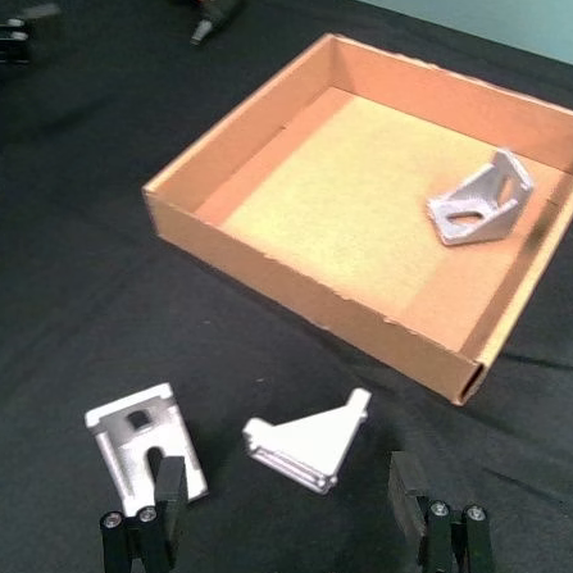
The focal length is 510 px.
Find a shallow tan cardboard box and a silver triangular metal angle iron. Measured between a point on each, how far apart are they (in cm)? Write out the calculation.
Shallow tan cardboard box: pixel (290, 286), depth ~ 25.9 cm
Silver triangular metal angle iron: pixel (309, 441), depth ~ 20.2 cm
Offset in the image plane ~ 6.3 cm
Depth offset = 25.9 - 20.2 = 5.7 cm
Distance = sqrt(offset in the image plane**2 + depth offset**2) = sqrt(6.3**2 + 5.7**2) = 8.5 cm
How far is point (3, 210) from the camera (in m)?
0.333
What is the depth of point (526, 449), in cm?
23.0
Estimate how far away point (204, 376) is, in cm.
25.8
